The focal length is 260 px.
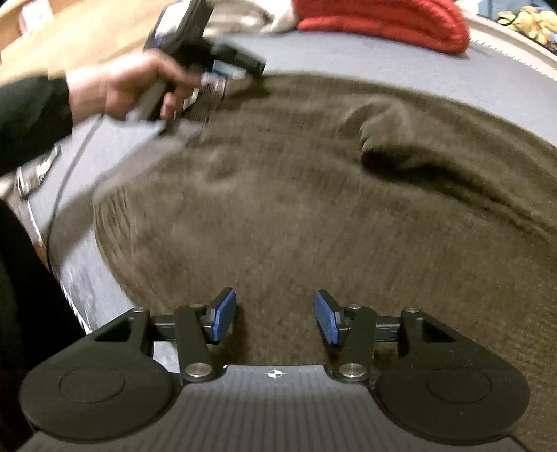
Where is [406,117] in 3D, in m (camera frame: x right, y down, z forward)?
(0.144, -0.137, 0.251)

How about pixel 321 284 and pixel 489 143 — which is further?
pixel 489 143

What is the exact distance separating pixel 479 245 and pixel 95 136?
675mm

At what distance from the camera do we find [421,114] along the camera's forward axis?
0.309 m

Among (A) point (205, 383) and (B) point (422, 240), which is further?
(B) point (422, 240)

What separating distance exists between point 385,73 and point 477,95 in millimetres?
203

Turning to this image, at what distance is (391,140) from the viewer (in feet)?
0.724

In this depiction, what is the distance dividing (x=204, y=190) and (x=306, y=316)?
15.9 cm

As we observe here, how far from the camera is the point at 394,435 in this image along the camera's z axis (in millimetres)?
35

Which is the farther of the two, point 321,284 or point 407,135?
point 407,135

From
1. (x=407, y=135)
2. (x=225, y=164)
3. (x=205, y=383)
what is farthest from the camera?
(x=225, y=164)

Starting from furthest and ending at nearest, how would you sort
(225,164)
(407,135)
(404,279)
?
(225,164) > (407,135) > (404,279)

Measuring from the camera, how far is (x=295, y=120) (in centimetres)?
30.2

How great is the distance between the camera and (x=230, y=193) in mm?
246

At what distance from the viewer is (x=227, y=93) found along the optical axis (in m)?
0.369

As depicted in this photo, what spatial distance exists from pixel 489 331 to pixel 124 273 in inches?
11.90

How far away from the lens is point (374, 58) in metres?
0.475

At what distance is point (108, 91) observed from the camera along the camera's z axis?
23.7 cm

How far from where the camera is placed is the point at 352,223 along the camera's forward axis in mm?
210

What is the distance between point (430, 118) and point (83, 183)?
0.544 m

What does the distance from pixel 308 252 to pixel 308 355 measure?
0.258 feet

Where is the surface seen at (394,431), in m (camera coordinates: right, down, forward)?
(0.022, 0.037, 0.036)

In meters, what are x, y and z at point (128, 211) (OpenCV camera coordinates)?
(-0.160, -0.028, 0.242)
